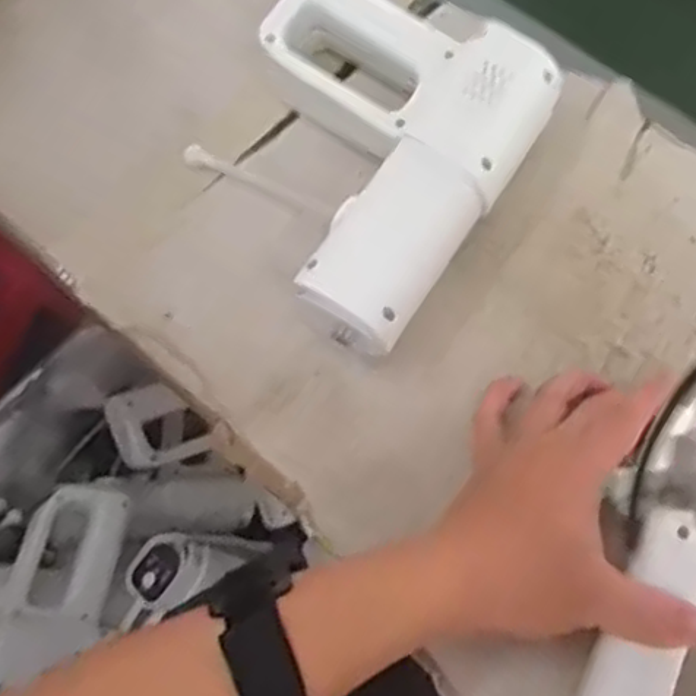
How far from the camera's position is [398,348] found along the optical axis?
0.510m

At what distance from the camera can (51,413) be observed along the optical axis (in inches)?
39.80

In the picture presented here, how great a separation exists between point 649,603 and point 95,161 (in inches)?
16.52

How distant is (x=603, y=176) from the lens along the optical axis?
0.534 metres

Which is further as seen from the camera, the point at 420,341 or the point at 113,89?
the point at 113,89

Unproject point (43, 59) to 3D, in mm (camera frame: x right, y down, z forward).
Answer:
(-205, -200, 600)

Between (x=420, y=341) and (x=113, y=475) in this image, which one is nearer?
(x=420, y=341)

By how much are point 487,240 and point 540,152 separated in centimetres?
7.2

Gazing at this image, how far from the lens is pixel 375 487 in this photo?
1.650ft

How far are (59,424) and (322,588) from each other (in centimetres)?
68.1

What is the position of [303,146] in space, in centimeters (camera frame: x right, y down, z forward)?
(-2.8, -13.4, 56.5)

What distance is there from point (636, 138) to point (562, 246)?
3.70 inches

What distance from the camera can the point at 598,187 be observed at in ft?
1.746

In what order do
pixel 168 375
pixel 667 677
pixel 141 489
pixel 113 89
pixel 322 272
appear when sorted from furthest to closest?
pixel 141 489
pixel 113 89
pixel 168 375
pixel 322 272
pixel 667 677

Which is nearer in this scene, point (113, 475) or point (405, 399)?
point (405, 399)

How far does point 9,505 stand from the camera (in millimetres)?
999

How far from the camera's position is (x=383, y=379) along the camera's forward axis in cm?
50.7

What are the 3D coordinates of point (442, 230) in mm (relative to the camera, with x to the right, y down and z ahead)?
(55, -68, 488)

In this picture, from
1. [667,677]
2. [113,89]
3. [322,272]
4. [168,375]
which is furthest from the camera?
[113,89]

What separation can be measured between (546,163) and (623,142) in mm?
55

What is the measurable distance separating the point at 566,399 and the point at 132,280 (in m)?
0.267

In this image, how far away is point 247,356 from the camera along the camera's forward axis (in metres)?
0.518

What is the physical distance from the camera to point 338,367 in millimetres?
507
